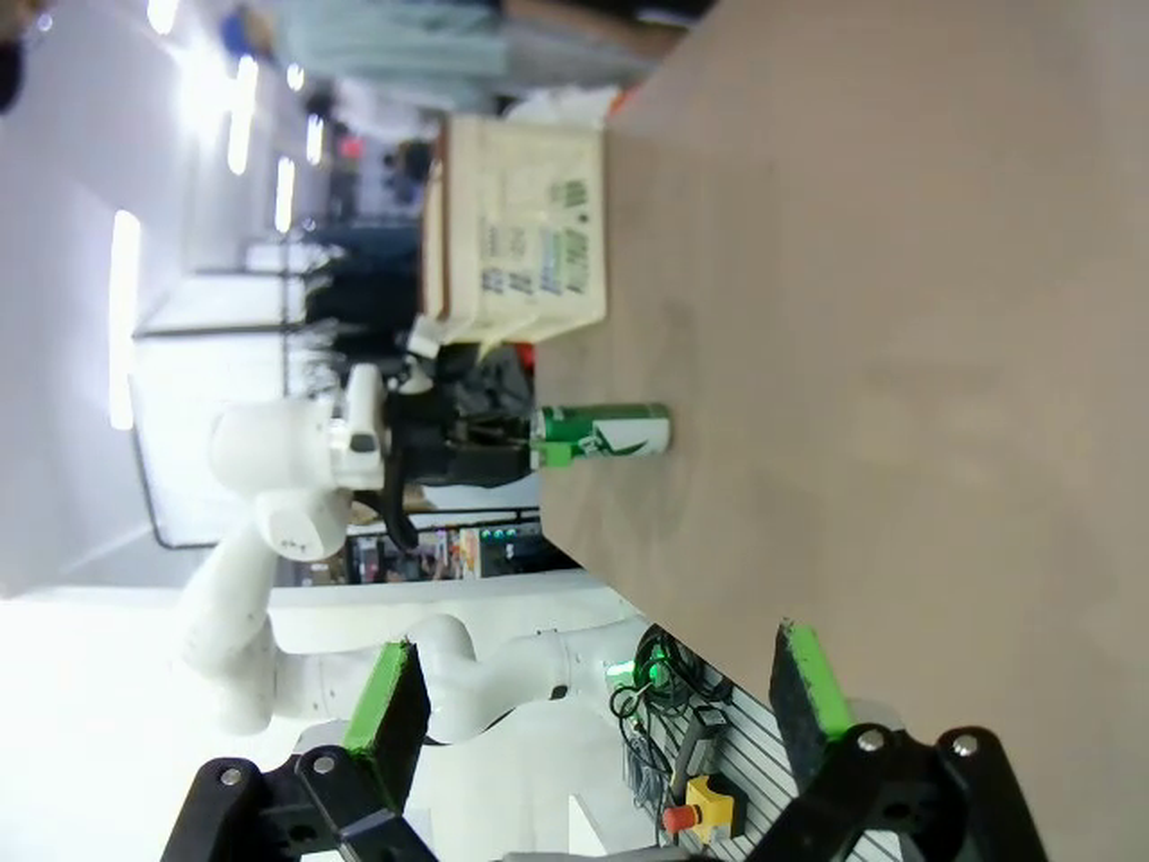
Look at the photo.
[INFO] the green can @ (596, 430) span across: 4.9cm.
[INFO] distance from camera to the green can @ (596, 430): 62.5cm.
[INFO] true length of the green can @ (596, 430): 14.1cm.
